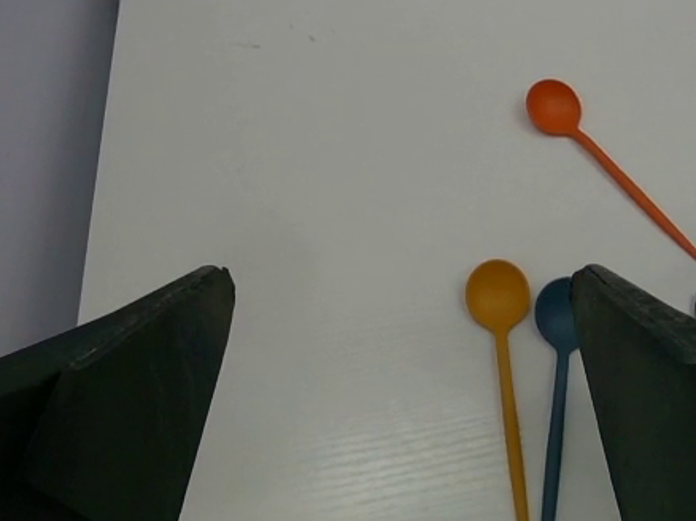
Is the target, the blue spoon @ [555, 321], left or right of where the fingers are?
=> right
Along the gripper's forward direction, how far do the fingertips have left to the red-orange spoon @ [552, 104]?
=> approx. 270 millimetres
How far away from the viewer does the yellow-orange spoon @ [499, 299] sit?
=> approx. 402 millimetres
